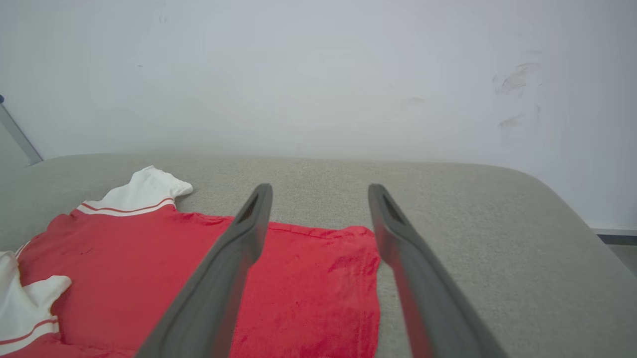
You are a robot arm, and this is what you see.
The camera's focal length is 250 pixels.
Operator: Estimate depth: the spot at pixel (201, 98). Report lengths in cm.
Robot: 60.5 cm
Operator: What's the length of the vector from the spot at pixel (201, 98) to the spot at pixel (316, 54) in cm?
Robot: 30.9 cm
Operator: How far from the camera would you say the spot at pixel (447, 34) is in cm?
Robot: 44.7 cm
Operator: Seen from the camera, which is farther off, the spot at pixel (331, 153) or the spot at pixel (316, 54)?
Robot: the spot at pixel (331, 153)
